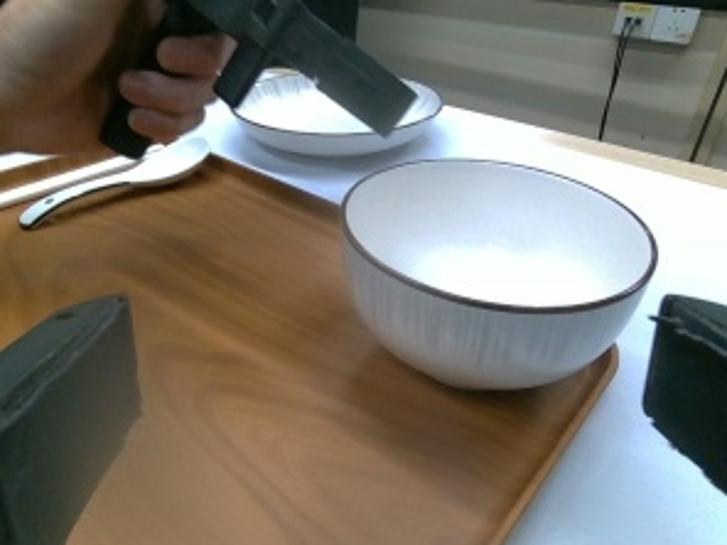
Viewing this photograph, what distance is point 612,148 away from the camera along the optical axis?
501mm

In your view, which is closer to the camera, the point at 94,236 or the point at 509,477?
the point at 509,477

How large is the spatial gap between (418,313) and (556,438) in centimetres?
7.6

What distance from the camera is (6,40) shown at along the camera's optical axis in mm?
228

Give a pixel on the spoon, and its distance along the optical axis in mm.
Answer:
(119, 177), 353 mm

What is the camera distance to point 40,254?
292mm

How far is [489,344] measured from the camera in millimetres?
174

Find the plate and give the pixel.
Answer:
(335, 116)

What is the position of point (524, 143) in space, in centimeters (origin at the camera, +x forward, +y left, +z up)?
(44.6, -13.2, 10.6)

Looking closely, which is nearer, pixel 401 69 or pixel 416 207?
pixel 416 207

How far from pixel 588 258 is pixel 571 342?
0.065 m

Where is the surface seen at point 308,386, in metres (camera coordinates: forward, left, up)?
(0.217, 0.023, -0.047)

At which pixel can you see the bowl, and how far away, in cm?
(497, 268), 25.7 cm

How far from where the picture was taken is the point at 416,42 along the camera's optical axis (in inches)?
71.43

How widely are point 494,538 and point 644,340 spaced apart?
0.141m

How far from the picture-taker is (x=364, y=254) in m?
0.184

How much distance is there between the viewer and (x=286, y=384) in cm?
21.7

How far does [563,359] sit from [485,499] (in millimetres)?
54

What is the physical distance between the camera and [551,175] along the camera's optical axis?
24.1cm

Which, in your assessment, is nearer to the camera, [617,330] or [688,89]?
[617,330]
